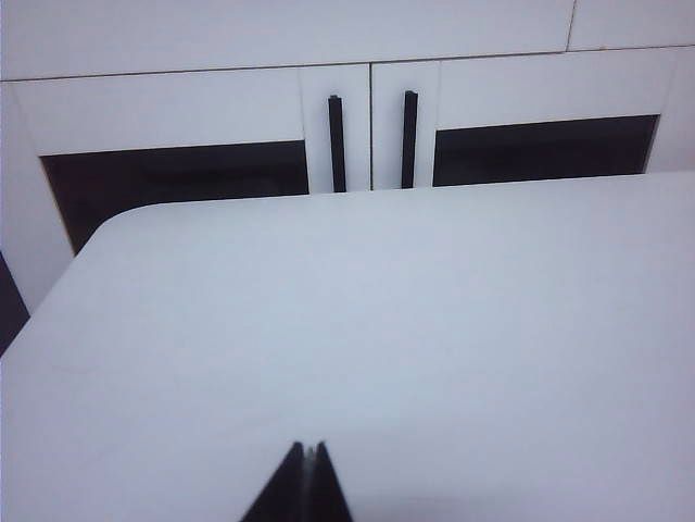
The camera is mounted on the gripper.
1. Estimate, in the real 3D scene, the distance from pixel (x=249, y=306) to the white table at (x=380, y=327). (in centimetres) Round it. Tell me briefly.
distance from pixel (x=249, y=306) to the white table at (x=380, y=327) is roughly 9 centimetres
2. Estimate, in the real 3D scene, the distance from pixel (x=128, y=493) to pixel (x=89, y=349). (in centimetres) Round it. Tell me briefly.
distance from pixel (x=128, y=493) to pixel (x=89, y=349) is roughly 12 centimetres
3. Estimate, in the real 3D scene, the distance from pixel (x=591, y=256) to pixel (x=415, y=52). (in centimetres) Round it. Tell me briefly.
distance from pixel (x=591, y=256) to pixel (x=415, y=52) is roughly 26 centimetres
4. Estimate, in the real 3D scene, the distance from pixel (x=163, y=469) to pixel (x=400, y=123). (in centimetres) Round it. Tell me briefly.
distance from pixel (x=163, y=469) to pixel (x=400, y=123) is roughly 40 centimetres
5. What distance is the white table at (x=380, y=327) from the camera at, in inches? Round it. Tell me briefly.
The range from the camera to the white table at (x=380, y=327) is 12 inches.
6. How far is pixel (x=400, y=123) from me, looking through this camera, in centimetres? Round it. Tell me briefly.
The estimated depth of pixel (x=400, y=123) from the camera is 52 centimetres.
